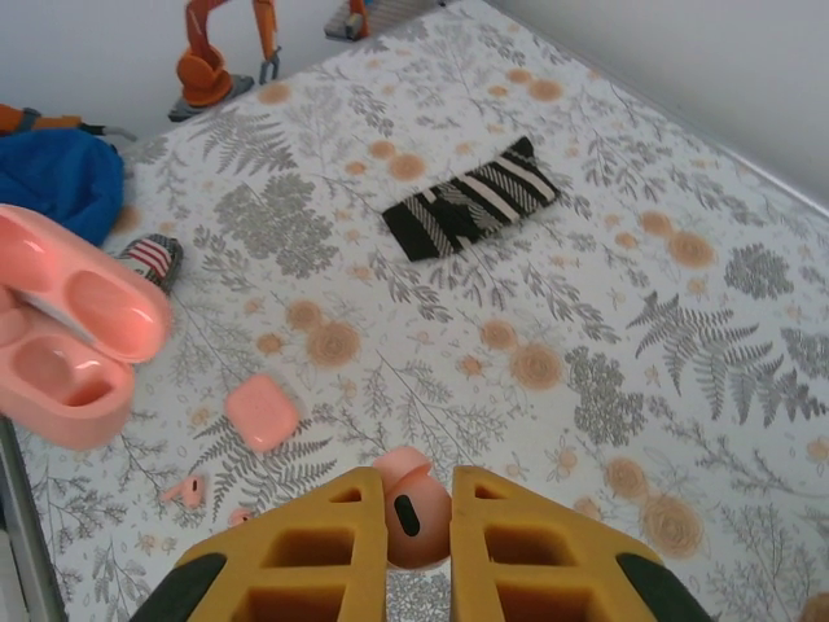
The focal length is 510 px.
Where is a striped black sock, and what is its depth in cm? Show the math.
Position in the image: (472, 207)
Edge pixels: (398, 242), (540, 169)
Size in the image = √((540 − 398)² + (242 − 169)²) = 160 px
Physical size ≈ 16.4 cm
Distance from the camera = focal length × physical size ÷ size in the image = 510 × 16.4 ÷ 160 = 52.3 cm
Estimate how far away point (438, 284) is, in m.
0.470
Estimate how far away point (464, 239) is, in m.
0.489
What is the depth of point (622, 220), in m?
0.496
